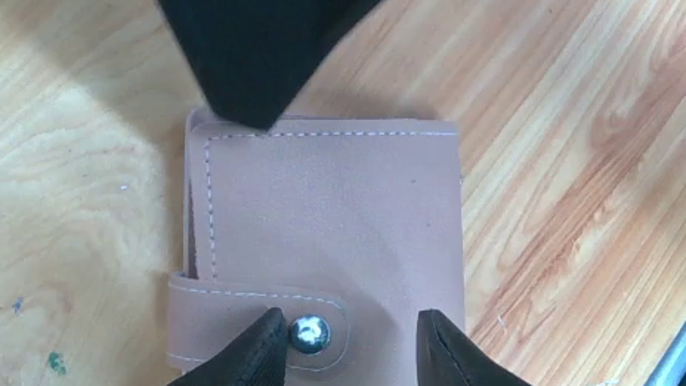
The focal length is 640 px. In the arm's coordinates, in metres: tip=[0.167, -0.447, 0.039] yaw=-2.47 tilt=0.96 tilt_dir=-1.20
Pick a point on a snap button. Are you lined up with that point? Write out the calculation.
Snap button: pixel (309, 329)
Spot straight below the gripper: (339, 316)
Error right in the picture ≈ -0.007 m
Error up in the picture ≈ -0.003 m
Picture right, in the arm's axes = (cos(yaw), sin(yaw)) = (cos(-2.47), sin(-2.47)) = (-0.783, -0.622)
Picture up, in the arm's axes = (-sin(yaw), cos(yaw)) = (0.622, -0.783)
Move = error right * picture right + error up * picture up = -0.007 * (-0.783, -0.622) + (-0.003) * (0.622, -0.783) = (0.004, 0.007) m
Target = tip + move = (0.167, -0.447) + (0.004, 0.007) = (0.171, -0.440) m
Distance to move = sqrt(0.004^2 + 0.007^2) = 0.008 m
Lined up (within 0.02 m)? 0.008 < 0.02, so yes
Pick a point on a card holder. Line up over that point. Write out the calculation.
Card holder: pixel (323, 197)
Spot straight below the gripper: (339, 316)
Error right in the picture ≈ -0.003 m
Error up in the picture ≈ 0.030 m
Picture right, in the arm's axes = (cos(yaw), sin(yaw)) = (cos(-2.47), sin(-2.47)) = (-0.783, -0.622)
Picture up, in the arm's axes = (-sin(yaw), cos(yaw)) = (0.622, -0.783)
Move = error right * picture right + error up * picture up = -0.003 * (-0.783, -0.622) + 0.030 * (0.622, -0.783) = (0.021, -0.022) m
Target = tip + move = (0.167, -0.447) + (0.021, -0.022) = (0.188, -0.469) m
Distance to move = sqrt(0.021^2 + (-0.022)^2) = 0.030 m
Lined up before the move (within 0.02 m)? 0.030 >= 0.02, so no
